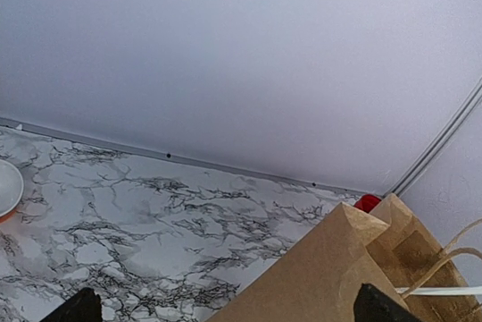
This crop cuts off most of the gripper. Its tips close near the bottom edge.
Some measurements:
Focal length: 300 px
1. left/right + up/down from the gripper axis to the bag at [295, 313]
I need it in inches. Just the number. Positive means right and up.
[2.6, -6.2]
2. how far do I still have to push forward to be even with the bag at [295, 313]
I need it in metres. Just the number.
0.102
